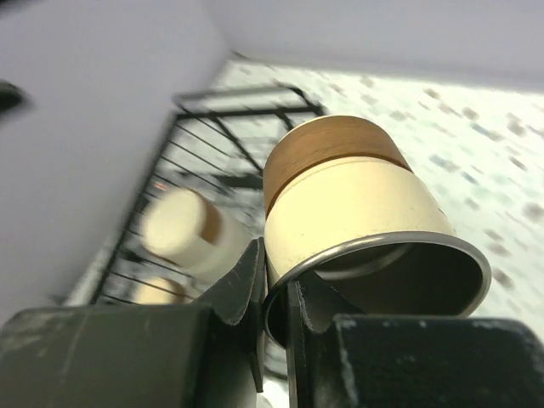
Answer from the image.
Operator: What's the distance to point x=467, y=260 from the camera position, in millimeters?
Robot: 114 millimeters
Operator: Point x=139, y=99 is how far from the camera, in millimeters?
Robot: 729 millimeters
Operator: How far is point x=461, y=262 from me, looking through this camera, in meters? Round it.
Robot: 0.12 meters
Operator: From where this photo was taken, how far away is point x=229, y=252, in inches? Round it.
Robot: 13 inches
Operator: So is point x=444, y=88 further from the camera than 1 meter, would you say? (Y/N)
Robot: N
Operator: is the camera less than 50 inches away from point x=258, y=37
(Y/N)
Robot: Y
